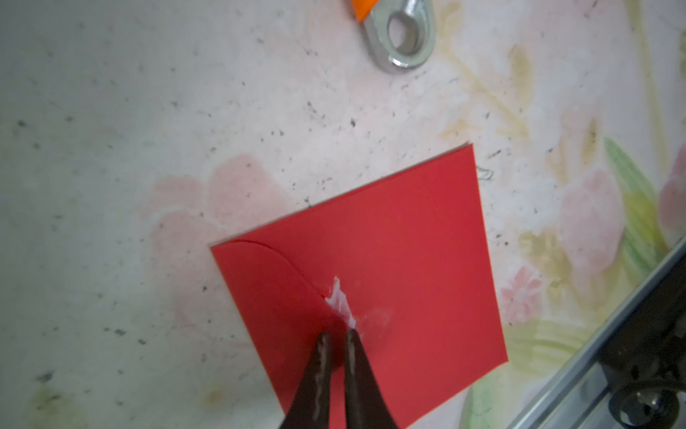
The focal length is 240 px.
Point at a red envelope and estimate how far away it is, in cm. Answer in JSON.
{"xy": [391, 242], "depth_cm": 10.0}
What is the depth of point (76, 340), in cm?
7.4
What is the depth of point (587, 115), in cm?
12.2
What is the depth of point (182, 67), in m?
0.07
